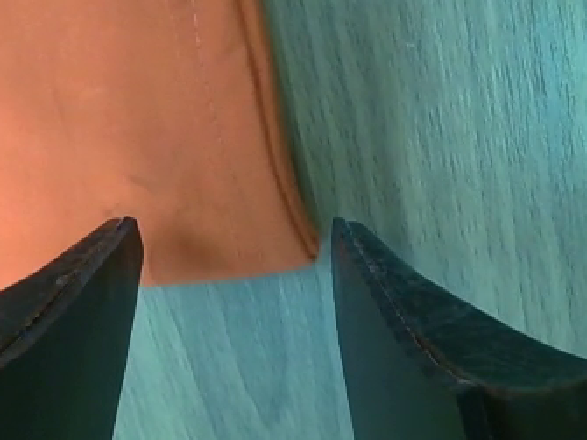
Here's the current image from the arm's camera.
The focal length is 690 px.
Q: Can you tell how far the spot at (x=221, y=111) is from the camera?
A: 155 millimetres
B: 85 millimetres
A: A
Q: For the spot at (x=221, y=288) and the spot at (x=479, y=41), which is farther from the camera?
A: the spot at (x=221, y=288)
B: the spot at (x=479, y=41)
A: A
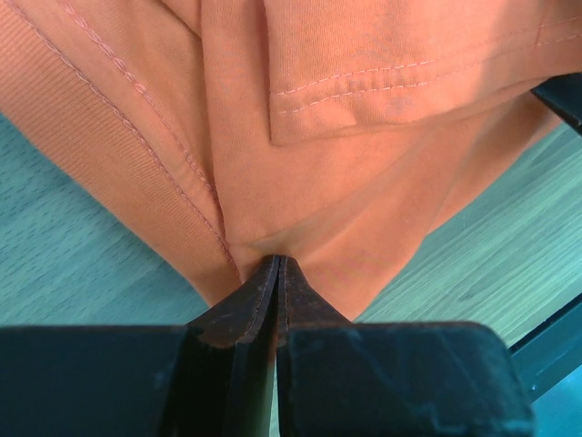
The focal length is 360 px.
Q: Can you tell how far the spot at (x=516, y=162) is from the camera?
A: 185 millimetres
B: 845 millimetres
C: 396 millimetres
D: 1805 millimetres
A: A
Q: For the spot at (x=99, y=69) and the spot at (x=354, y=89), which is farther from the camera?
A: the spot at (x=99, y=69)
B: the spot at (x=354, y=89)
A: B
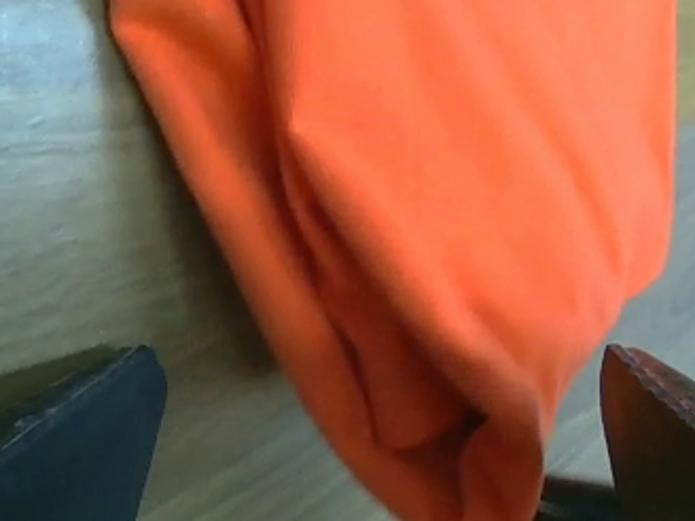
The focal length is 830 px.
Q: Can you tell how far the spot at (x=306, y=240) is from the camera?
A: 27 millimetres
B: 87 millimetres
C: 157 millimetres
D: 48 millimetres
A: C
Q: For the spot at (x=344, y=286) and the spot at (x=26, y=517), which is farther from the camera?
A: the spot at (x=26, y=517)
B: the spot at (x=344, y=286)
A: B
